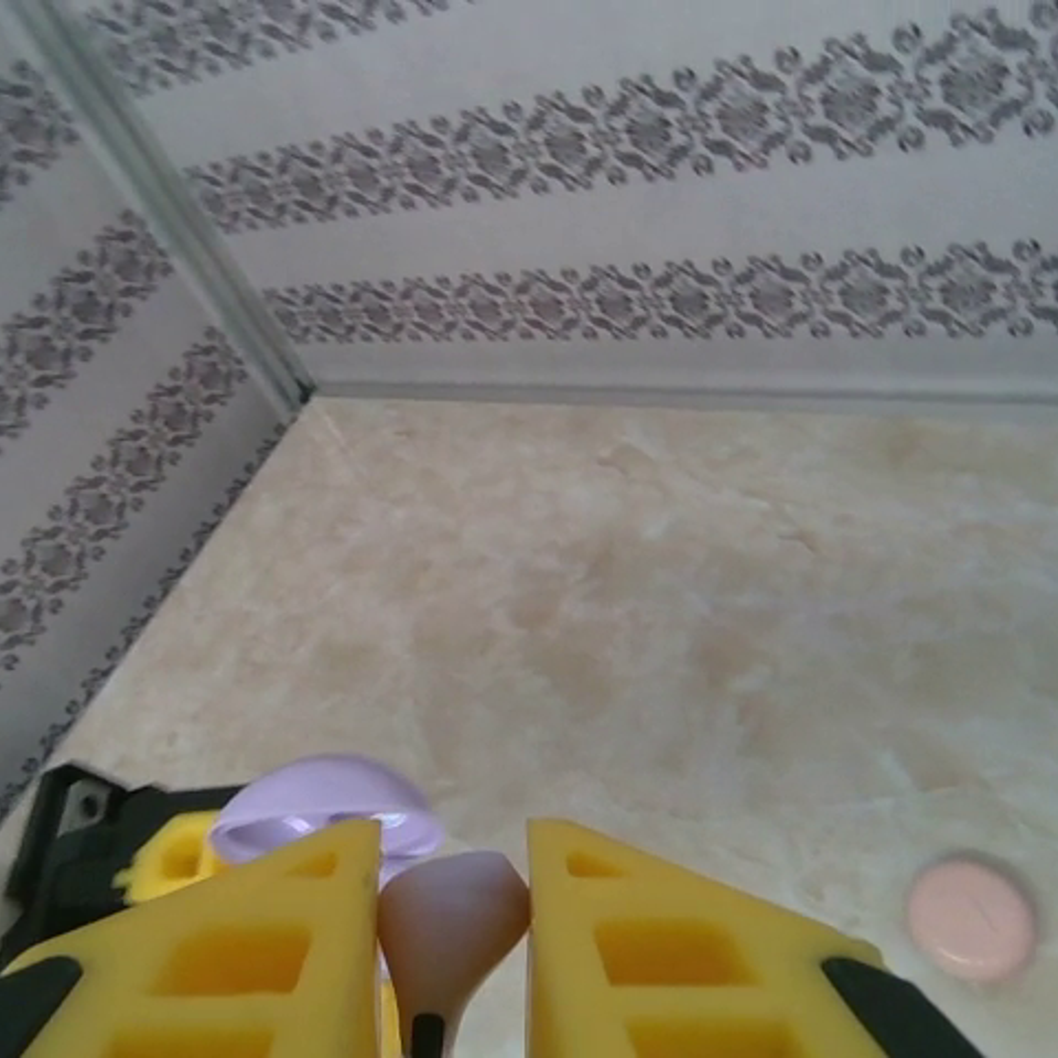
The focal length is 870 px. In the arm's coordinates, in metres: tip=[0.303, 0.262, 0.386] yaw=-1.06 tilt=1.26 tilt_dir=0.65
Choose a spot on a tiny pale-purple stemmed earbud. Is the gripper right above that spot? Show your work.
Tiny pale-purple stemmed earbud: pixel (450, 922)
Where the gripper would land: (456, 865)
Error right in the picture ≈ -0.001 m
Error up in the picture ≈ -0.005 m
Picture right, in the arm's axes = (cos(yaw), sin(yaw)) = (cos(-1.06), sin(-1.06)) = (0.489, -0.872)
Picture up, in the arm's axes = (-sin(yaw), cos(yaw)) = (0.872, 0.489)
Move = error right · picture right + error up · picture up = -0.001 · (0.489, -0.872) + (-0.005) · (0.872, 0.489) = (-0.005, -0.002) m
Target = tip + move = (0.303, 0.262) + (-0.005, -0.002) = (0.298, 0.260) m
Distance to move = √((-0.005)² + (-0.002)²) = 0.005 m
Lined up (within 0.02 m)? 0.005 < 0.02, so yes
